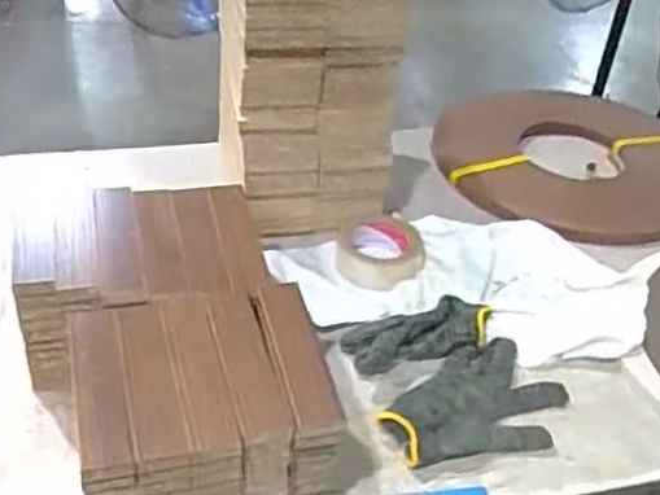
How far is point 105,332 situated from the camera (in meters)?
0.734

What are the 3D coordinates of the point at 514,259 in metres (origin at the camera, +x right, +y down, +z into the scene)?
(0.231, 0.015, 1.057)

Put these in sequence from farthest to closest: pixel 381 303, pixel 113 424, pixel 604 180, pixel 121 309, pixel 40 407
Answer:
pixel 604 180 → pixel 381 303 → pixel 40 407 → pixel 121 309 → pixel 113 424

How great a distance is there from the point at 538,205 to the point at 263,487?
2.422 feet

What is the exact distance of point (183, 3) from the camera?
1.937 meters

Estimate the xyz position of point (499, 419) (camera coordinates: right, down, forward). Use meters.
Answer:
(0.175, 0.177, 0.871)

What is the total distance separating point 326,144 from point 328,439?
446 mm

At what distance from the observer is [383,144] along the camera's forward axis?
1038mm

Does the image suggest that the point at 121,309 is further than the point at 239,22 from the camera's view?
No

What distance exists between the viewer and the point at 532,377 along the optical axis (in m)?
0.924

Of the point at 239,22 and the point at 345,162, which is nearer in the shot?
the point at 239,22

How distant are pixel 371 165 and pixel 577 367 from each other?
0.344 metres

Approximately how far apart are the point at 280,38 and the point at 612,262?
0.506 m

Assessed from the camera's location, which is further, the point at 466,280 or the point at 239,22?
the point at 466,280

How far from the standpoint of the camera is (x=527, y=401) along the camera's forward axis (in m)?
0.897

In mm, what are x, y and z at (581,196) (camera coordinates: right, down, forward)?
(380, -77, 1276)

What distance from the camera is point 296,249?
1.084 m

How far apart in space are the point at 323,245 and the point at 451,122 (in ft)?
1.297

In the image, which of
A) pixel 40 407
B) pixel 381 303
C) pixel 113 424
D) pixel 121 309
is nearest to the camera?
pixel 113 424

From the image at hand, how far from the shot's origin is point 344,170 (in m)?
1.052

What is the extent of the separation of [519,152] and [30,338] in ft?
2.599

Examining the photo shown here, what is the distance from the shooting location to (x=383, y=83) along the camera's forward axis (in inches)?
39.18

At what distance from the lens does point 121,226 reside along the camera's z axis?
2.791 ft
